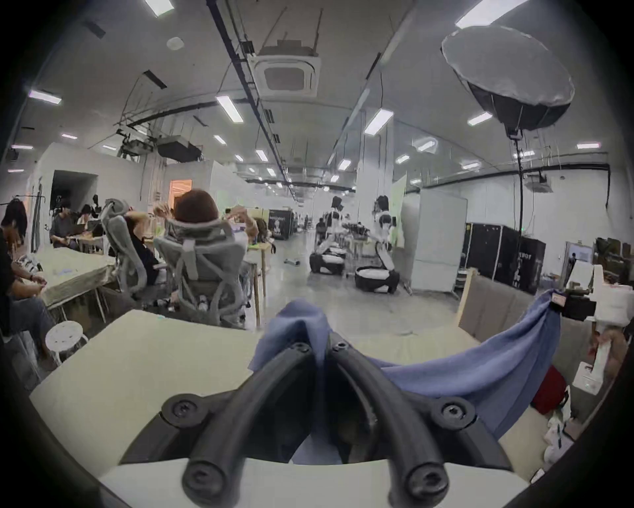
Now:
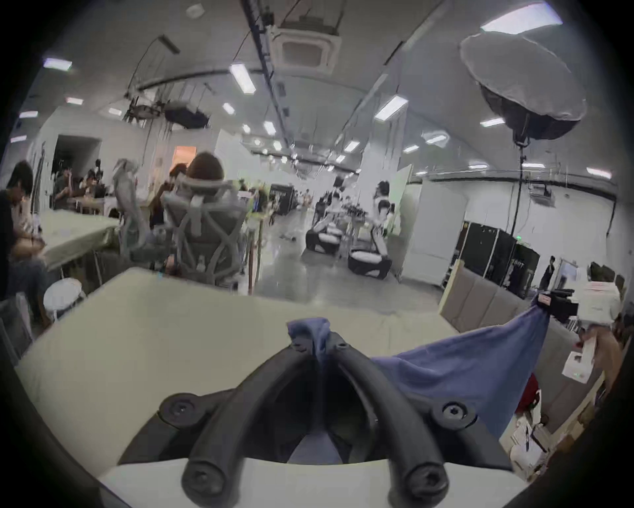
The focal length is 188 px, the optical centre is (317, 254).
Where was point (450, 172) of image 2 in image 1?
[444, 176]
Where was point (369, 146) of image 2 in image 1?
[362, 162]
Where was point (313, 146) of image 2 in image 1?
[306, 168]
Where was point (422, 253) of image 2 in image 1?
[429, 263]
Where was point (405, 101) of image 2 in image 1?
[391, 113]
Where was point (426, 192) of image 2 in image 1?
[425, 200]
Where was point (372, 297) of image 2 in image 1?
[384, 315]
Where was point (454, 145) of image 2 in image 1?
[444, 148]
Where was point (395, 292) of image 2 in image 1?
[407, 306]
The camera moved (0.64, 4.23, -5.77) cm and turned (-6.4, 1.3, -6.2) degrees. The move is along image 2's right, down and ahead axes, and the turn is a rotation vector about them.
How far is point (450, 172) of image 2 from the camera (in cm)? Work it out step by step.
Same point in image 1: (444, 176)
Lens distortion: too large to triangulate
Depth ≈ 607.3 cm
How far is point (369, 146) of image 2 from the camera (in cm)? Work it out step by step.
Same point in image 1: (362, 162)
Lens distortion: too large to triangulate
Depth ≈ 524.4 cm
